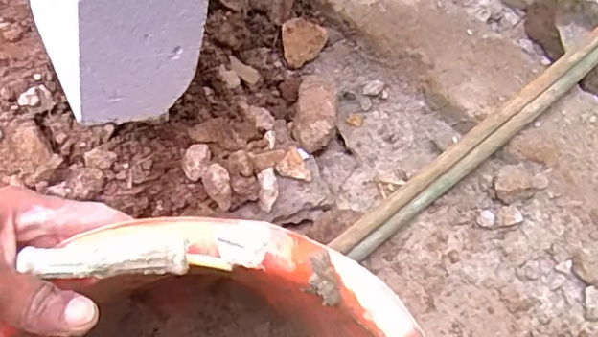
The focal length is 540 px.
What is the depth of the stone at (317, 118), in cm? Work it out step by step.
Edge pixels: (323, 76), (308, 153)
Real size ~ 9.5 cm
Size in the image = sqrt((323 - 308)**2 + (153 - 76)**2) = 78 px
Depth = focal length * real size / size in the image = 540 * 9.5 / 78 = 65.8 cm
